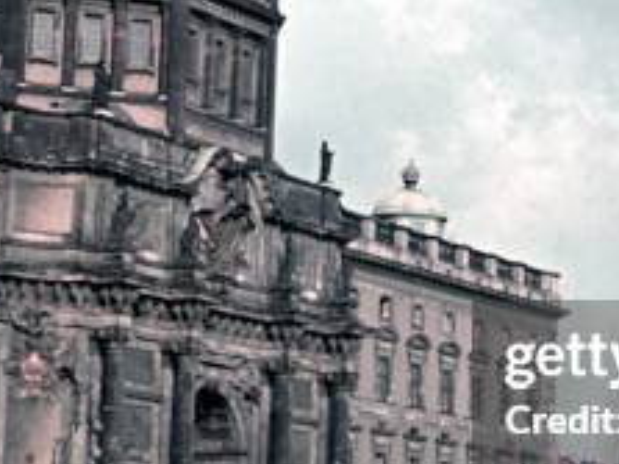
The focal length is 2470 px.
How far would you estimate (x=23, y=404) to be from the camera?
252 ft

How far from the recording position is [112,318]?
255 feet

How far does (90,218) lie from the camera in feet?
256

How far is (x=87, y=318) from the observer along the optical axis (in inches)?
3044

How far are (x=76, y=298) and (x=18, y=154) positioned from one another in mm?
4902

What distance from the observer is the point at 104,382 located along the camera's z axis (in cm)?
7797

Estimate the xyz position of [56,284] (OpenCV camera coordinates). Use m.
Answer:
(-7.84, 1.64, 76.69)

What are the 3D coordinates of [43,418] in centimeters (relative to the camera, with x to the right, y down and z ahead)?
(-829, 578, 7687)

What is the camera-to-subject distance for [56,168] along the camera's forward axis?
77.8 m

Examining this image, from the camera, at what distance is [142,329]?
3133 inches

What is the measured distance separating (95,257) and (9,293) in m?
2.97

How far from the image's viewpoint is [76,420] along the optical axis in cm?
7737

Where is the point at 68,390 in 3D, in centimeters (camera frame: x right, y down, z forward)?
(-757, 496, 7748)

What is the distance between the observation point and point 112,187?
7889 centimetres
